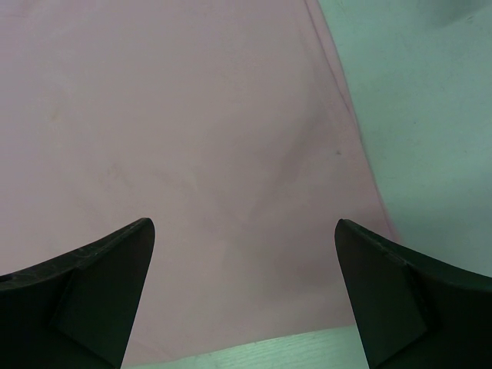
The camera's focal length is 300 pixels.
### my fingertips and the pink cloth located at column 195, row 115: how far apart, in millimetres?
Around 169 mm

